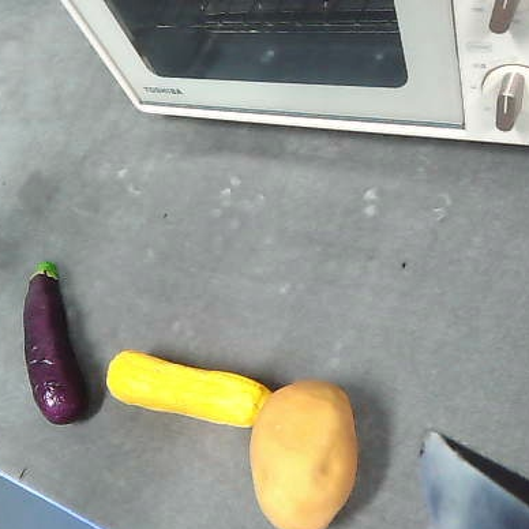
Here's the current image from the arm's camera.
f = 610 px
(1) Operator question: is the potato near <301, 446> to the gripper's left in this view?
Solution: No
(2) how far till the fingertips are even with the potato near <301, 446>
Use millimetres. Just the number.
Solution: 183
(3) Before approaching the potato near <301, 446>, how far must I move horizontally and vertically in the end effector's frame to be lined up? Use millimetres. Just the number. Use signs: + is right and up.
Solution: 53, -117
